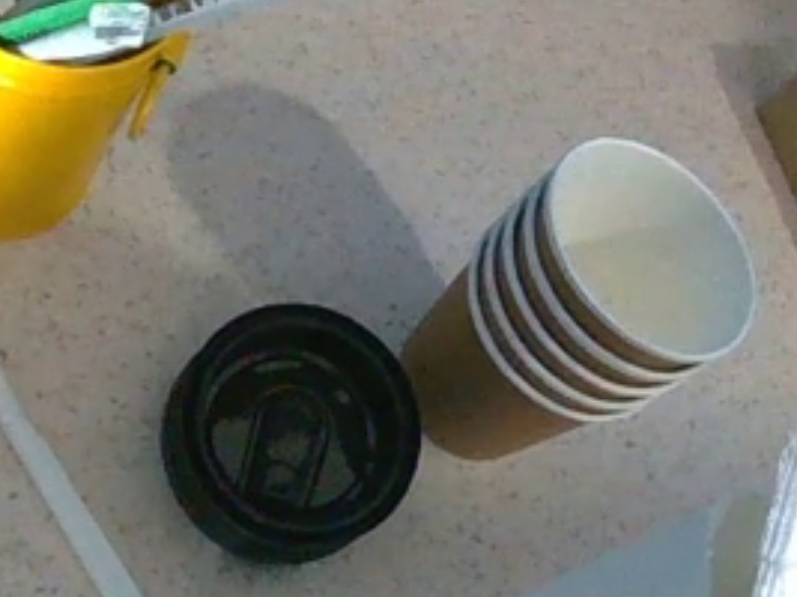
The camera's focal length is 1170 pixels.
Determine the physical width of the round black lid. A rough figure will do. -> Maybe 94 millimeters.
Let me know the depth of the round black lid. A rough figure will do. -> Approximately 432 millimeters.
